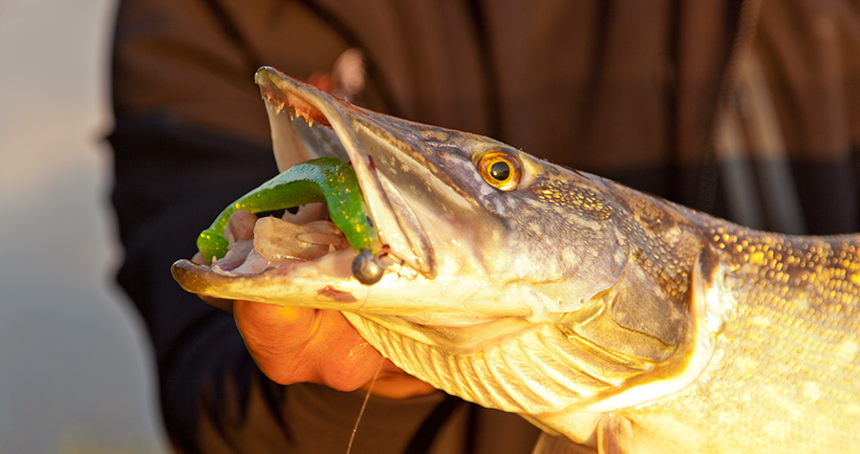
Need the closer of the point at (842,279) and the green soft plastic lure at (296,193) to the camera.
[1] the point at (842,279)
[2] the green soft plastic lure at (296,193)
[2]
Give me the depth of the point at (841,309).
[1] 668 mm
[2] 438 mm
[2]
Guess how far the point at (616,332) is from the lens.
[1] 401 mm
[2] 165 mm
[3] 257 mm
[1]
How far is the point at (834,322) from where the picture was taken?
[1] 198 mm
[2] 436 mm
[3] 2104 mm
[4] 958 mm
[2]
Calculate the distance from the green soft plastic lure at (296,193) to the point at (834,322).
[1] 502 mm
[2] 1085 mm
[3] 232 mm
[4] 2344 mm
[3]
Tell me the distance between the point at (842,279) and the point at (616,332).
[1] 113 mm
[2] 209 mm
[1]
